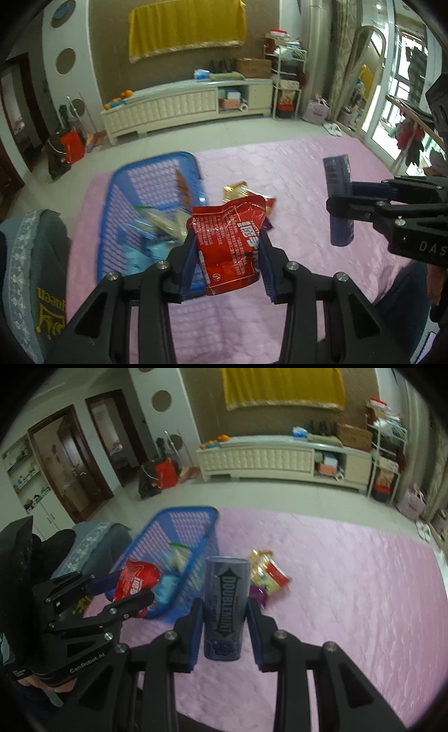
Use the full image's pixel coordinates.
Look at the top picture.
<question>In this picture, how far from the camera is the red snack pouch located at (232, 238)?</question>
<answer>around 104 mm</answer>
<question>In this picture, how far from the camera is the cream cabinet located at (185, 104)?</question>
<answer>around 1369 mm</answer>
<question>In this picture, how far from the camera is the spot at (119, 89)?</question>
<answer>around 1304 mm</answer>
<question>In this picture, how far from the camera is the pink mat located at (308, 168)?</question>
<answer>around 454 mm</answer>
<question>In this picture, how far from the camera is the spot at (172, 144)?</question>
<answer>around 1326 mm</answer>
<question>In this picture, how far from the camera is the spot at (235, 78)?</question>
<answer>around 1337 mm</answer>
